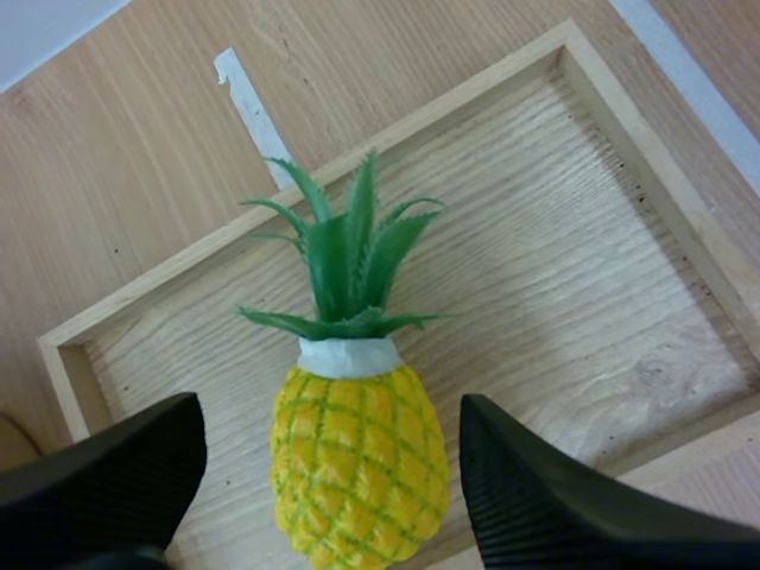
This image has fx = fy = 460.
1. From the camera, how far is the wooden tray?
17.5 centimetres
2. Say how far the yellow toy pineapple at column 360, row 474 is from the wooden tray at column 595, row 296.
11.1 centimetres
